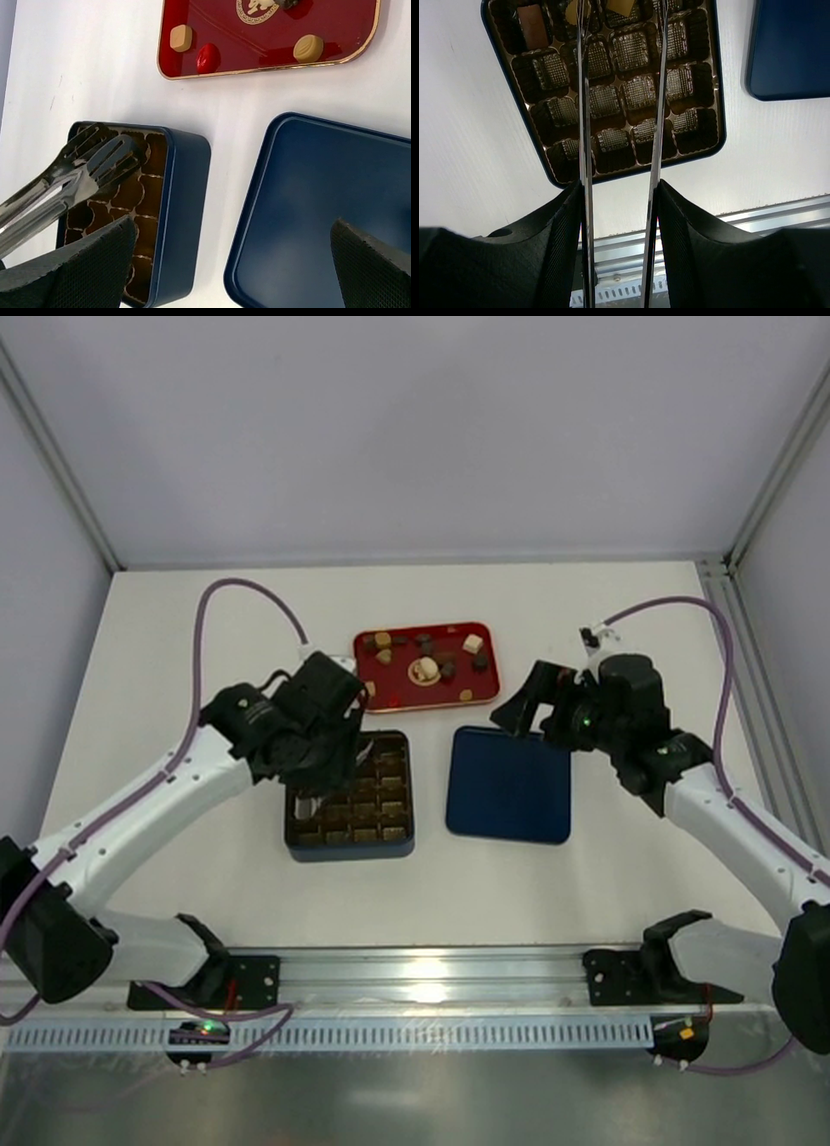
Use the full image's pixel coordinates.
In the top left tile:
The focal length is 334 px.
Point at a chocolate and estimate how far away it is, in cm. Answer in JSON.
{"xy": [307, 47], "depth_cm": 27.8}
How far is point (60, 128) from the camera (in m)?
0.54
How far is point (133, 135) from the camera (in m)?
0.35
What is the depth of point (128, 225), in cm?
13.9
